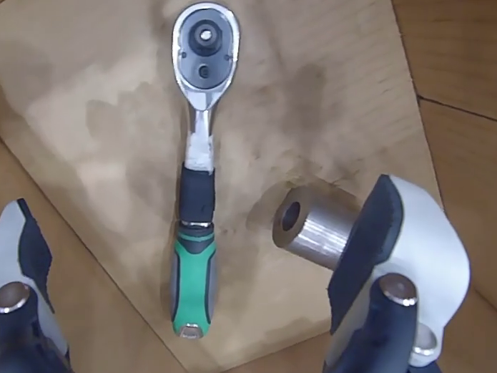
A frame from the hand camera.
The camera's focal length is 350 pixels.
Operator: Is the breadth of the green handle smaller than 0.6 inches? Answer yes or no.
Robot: No.
